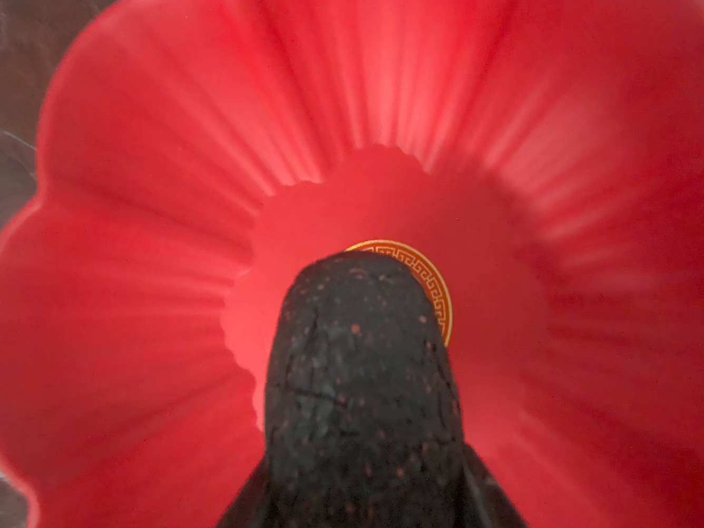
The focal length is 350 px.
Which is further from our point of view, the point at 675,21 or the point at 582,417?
the point at 582,417

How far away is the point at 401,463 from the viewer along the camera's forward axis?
0.071 metres

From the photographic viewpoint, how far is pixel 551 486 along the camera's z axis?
0.423ft

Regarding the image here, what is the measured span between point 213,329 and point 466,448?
109mm

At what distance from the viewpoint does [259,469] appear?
84 mm

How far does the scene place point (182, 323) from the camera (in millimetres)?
147

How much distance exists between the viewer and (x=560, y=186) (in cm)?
13.1

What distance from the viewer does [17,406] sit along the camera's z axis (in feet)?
0.387

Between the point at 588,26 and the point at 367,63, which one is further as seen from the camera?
the point at 367,63

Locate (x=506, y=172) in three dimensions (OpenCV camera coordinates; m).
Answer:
(0.062, -0.035, 0.140)

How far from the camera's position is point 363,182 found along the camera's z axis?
0.152m

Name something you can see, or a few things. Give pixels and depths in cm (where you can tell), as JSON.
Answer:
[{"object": "gold emblem", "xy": [435, 284]}, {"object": "dark avocado", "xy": [361, 401], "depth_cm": 7.1}]

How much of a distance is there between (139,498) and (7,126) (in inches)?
6.75

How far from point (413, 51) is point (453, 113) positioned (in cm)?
2.6

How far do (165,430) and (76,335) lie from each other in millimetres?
45

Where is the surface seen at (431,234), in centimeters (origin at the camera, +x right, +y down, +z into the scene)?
(3.4, -1.2, 15.0)

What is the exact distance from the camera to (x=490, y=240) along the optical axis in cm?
14.7
